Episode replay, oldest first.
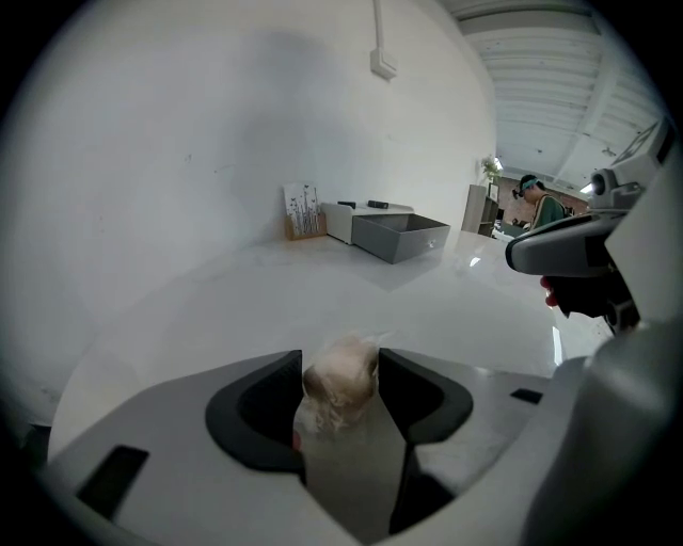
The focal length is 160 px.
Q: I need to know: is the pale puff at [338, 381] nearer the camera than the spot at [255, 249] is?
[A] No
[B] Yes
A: B
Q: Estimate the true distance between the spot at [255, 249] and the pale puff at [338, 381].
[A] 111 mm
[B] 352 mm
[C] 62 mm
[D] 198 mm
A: B
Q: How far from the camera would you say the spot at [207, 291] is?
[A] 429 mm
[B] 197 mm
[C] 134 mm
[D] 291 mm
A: B
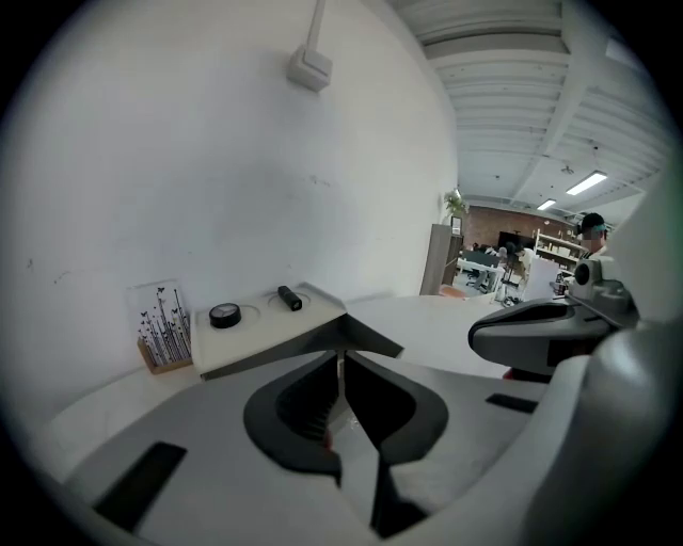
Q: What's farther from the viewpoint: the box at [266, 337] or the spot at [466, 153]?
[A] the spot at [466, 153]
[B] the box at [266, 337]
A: A
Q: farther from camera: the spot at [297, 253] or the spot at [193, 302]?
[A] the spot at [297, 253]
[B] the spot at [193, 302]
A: A
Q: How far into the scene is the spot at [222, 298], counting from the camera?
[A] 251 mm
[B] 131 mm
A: A
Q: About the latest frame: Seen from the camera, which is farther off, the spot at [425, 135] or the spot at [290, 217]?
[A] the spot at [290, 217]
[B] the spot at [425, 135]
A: B
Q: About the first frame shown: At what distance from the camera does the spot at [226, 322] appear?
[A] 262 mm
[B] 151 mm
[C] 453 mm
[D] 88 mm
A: B
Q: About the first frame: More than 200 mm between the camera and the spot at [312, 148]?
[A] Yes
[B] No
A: A
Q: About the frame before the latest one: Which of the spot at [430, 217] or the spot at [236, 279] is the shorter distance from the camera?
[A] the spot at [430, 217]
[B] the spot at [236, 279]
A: B
